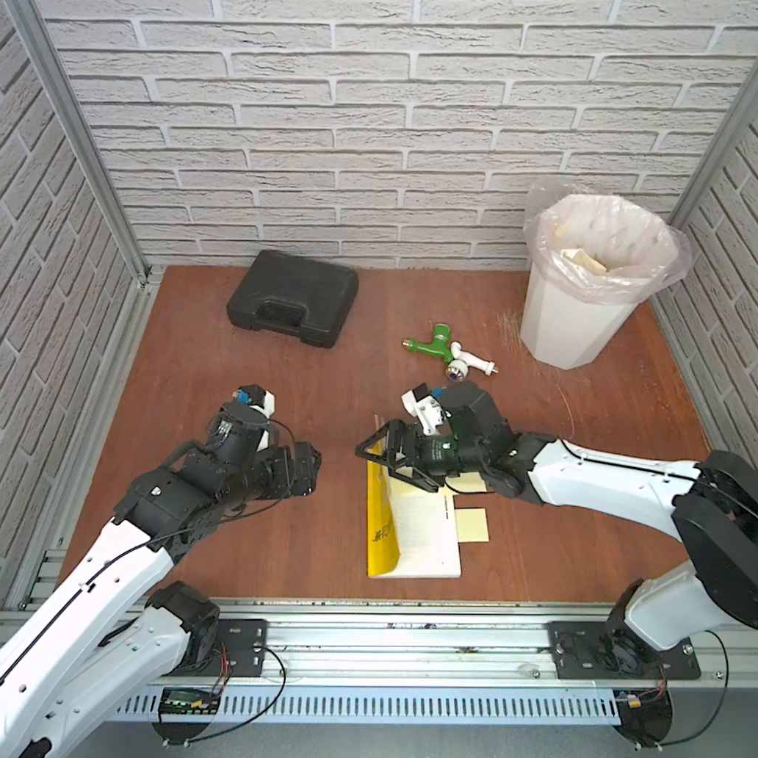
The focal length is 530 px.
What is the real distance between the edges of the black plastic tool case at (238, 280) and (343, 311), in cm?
24.3
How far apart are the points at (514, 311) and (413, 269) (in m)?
0.26
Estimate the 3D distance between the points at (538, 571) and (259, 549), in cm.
43.9
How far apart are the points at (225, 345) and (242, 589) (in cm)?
47.3
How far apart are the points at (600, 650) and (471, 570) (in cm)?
19.9
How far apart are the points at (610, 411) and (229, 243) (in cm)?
87.2
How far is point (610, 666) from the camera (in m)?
0.74
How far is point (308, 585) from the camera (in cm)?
81.8
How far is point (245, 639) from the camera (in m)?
0.76
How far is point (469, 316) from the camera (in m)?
1.15
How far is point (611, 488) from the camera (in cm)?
53.7
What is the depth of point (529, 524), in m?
0.88
